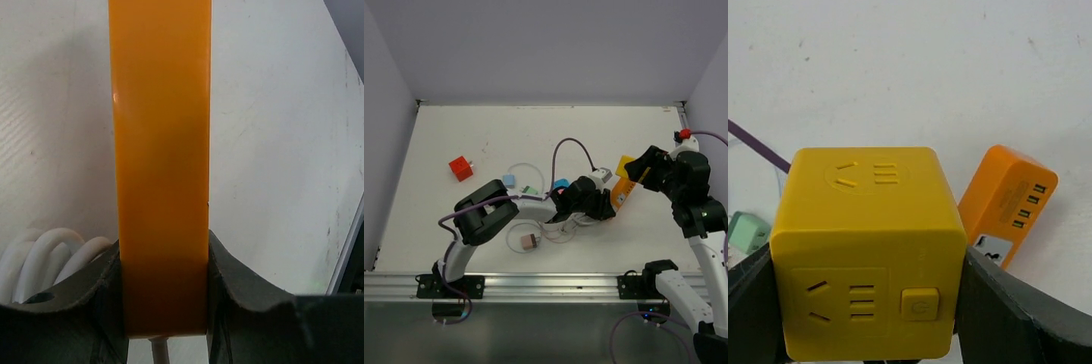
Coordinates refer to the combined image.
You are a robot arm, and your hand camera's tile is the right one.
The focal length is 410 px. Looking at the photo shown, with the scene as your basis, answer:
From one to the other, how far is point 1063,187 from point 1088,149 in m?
0.039

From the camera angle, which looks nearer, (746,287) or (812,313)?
(746,287)

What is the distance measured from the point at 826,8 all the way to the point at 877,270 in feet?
1.596

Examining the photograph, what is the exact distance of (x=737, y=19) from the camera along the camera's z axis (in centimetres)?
59.0

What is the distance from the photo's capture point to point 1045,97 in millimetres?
397

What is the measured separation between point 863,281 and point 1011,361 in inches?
1.98

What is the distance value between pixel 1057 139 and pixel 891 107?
0.177 m

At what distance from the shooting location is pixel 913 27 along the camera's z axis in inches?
18.47

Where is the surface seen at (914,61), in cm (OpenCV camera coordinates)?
(0.4, -13.3, 46.0)

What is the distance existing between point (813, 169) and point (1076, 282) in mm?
290

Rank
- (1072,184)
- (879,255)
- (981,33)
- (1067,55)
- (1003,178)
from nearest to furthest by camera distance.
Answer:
(879,255) → (1003,178) → (1072,184) → (1067,55) → (981,33)

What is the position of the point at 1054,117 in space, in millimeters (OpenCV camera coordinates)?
(132, -59, 391)

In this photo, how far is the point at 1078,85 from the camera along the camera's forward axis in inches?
15.30

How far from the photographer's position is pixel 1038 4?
1.373ft

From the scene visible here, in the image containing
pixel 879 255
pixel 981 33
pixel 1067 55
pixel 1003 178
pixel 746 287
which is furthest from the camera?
pixel 981 33

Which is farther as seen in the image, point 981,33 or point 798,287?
point 981,33

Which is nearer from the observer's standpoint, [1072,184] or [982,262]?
[982,262]

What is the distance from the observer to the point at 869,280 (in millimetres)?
120

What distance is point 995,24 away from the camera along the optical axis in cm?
43.2

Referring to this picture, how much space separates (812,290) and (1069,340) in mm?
78

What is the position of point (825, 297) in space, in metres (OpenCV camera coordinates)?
(-0.025, 0.035, 0.121)

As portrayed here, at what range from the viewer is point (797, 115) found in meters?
0.509

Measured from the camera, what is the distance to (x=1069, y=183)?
374 mm
